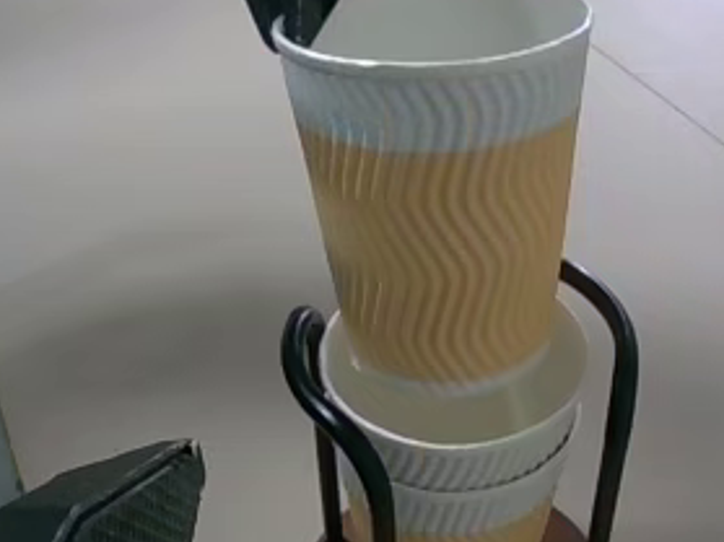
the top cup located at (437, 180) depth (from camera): 0.213 metres
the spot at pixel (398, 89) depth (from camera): 0.203 metres
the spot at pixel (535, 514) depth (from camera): 0.281 metres
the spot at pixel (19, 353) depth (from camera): 0.441 metres
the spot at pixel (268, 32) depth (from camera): 0.239 metres
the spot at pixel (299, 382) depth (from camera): 0.246 metres
